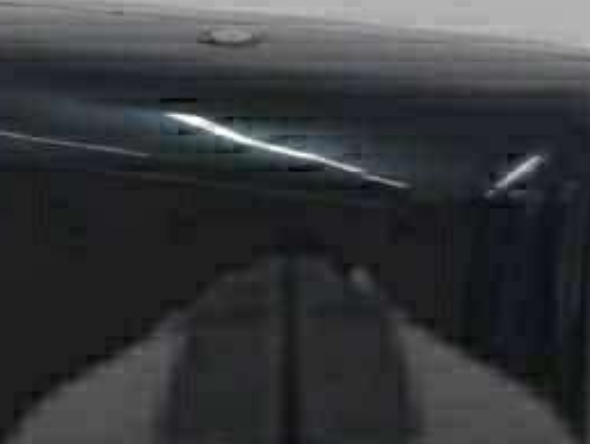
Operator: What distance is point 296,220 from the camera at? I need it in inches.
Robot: 21.1
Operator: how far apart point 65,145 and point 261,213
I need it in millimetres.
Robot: 79
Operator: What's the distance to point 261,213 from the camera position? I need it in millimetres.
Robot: 539
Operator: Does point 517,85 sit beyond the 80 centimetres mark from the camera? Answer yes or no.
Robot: No
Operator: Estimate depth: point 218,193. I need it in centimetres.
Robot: 54.2
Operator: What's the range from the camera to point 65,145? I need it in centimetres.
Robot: 55.8
